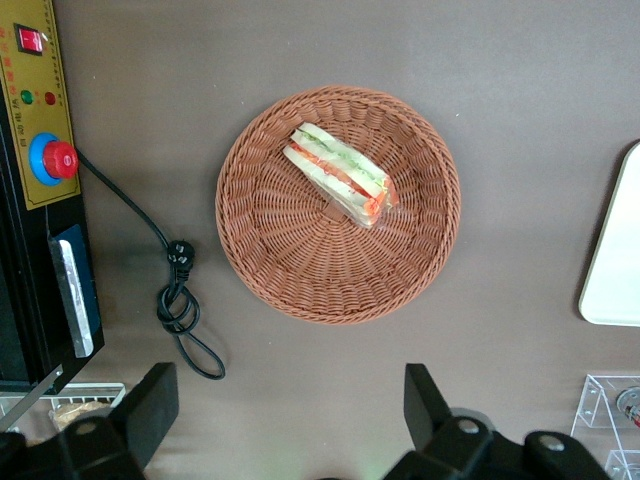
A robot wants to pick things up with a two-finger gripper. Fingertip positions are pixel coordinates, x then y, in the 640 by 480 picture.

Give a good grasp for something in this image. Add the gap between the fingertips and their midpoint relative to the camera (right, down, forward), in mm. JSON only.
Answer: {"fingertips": [[159, 280], [198, 282]], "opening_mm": 55, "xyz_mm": [-204, 52, 547]}

